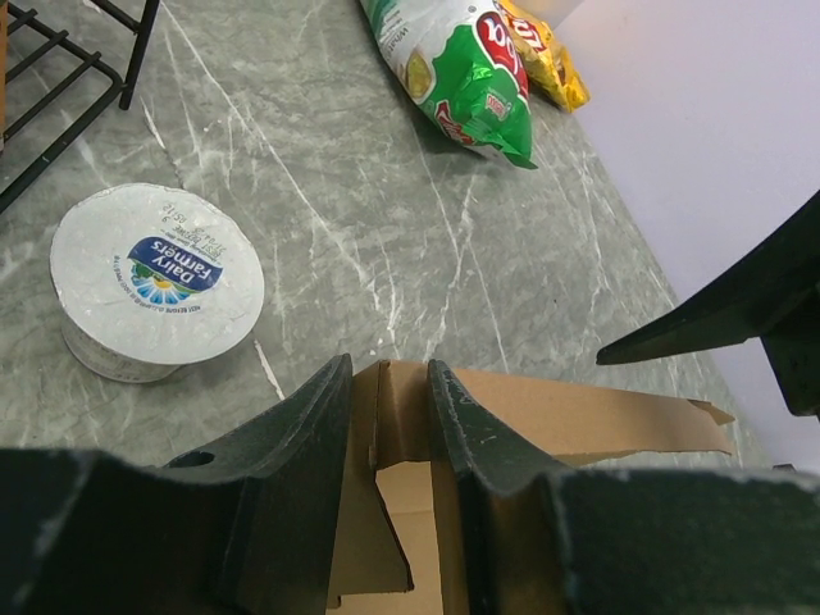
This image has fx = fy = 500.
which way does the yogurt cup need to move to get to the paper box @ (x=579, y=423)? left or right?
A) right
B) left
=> A
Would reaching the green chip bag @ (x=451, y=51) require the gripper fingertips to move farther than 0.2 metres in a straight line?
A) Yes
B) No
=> A
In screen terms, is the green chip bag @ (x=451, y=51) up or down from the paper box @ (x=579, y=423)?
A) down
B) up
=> B
